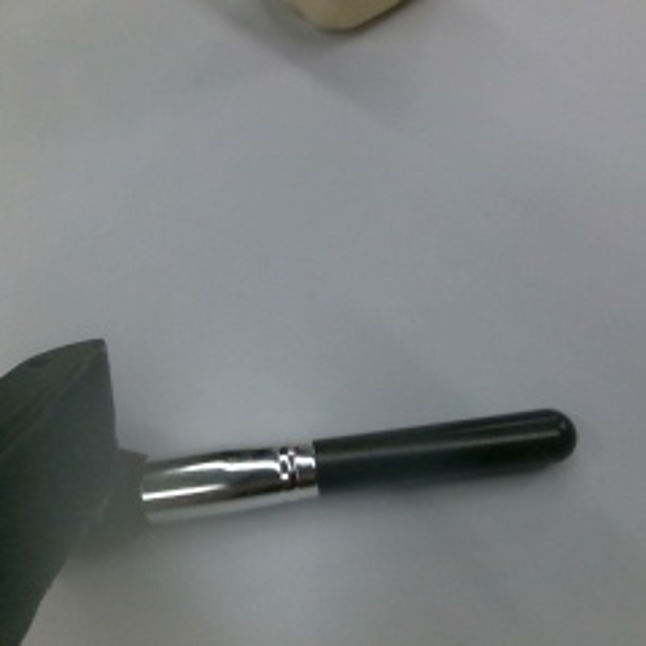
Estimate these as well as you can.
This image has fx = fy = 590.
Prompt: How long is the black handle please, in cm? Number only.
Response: 7.6

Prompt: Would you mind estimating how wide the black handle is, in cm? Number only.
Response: 1.6

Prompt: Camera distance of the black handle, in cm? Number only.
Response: 17.1

